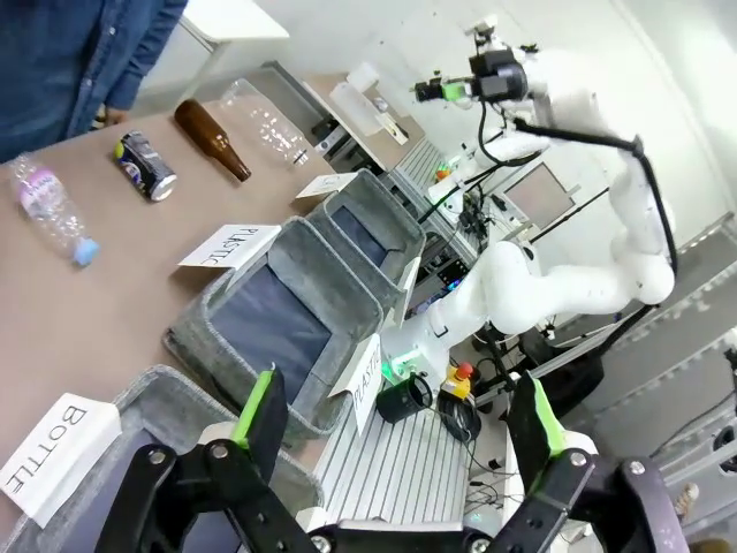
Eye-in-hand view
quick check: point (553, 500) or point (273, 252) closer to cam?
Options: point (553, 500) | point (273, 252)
point (553, 500)
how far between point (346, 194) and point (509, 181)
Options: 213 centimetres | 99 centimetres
213 centimetres
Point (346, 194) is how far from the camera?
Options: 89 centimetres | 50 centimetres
89 centimetres
